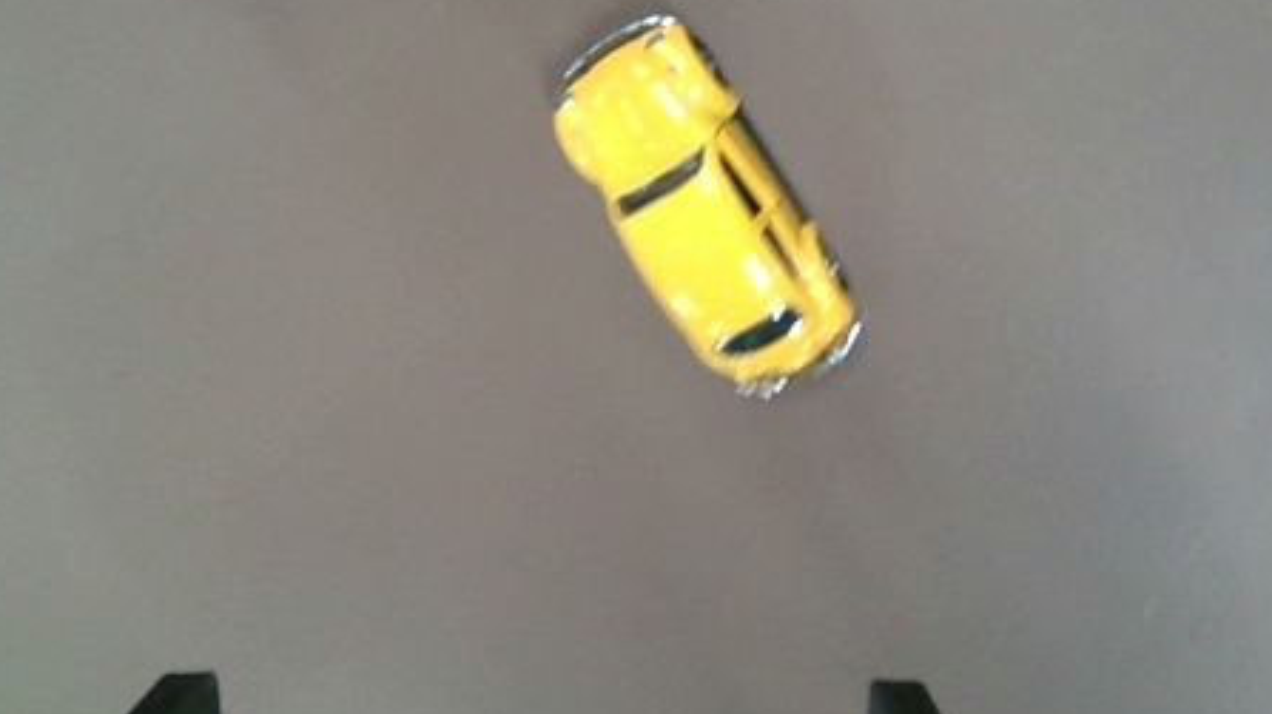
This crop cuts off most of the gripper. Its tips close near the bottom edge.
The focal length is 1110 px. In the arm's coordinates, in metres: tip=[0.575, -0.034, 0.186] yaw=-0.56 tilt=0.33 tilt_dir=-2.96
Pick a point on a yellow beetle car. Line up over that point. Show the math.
Yellow beetle car: at (744, 271)
Going straight down, the gripper lands at: (719, 340)
Gap right in the picture ≈ 0.006 m
Gap up in the picture ≈ 0.020 m
Picture right, in the arm's axes = (cos(yaw), sin(yaw)) = (cos(-0.56), sin(-0.56)) = (0.847, -0.531)
Picture up, in the arm's axes = (-sin(yaw), cos(yaw)) = (0.531, 0.847)
Move = gap right · picture right + gap up · picture up = 0.006 · (0.847, -0.531) + 0.020 · (0.531, 0.847) = (0.016, 0.014) m
New position = tip + move = (0.575, -0.034) + (0.016, 0.014) = (0.591, -0.020) m
Distance to move = √(0.016² + 0.014²) = 0.021 m
Lined up before moving (within 0.02 m)? 0.021 ≥ 0.02, so no
